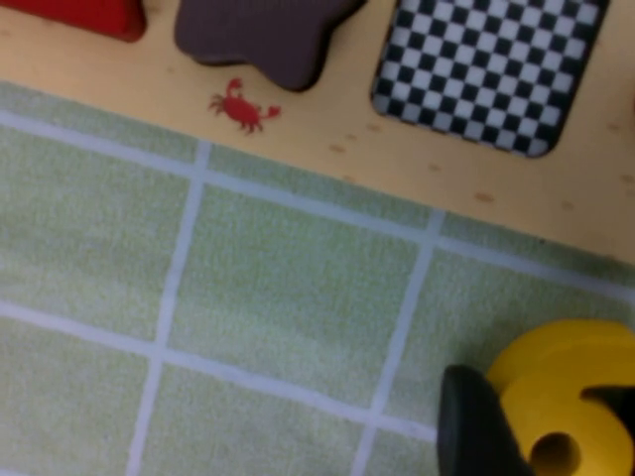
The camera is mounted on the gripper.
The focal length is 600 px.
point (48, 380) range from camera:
14.7 centimeters
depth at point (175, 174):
13.4 centimeters
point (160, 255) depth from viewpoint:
13.8 centimeters
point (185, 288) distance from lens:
13.9 centimeters
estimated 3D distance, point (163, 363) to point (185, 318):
1.3 centimeters
